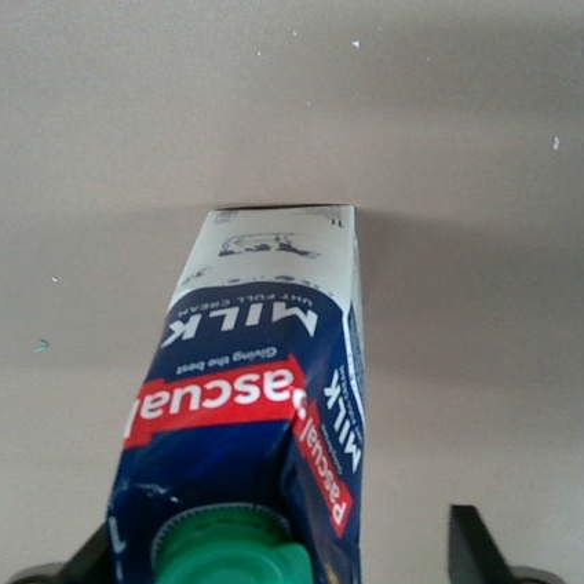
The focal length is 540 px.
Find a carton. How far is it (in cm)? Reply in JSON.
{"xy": [251, 384], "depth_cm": 12.7}
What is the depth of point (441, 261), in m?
0.284
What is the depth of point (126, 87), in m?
0.246
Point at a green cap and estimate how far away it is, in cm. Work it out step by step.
Location: (225, 576)
Opposite edges: (154, 573), (311, 573)
Size in the image = 311 - 154 = 157 px
Real size ≈ 3.4 cm
Depth = focal length · real size / size in the image = 540 · 3.4 / 157 = 11.7 cm
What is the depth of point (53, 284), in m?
0.305
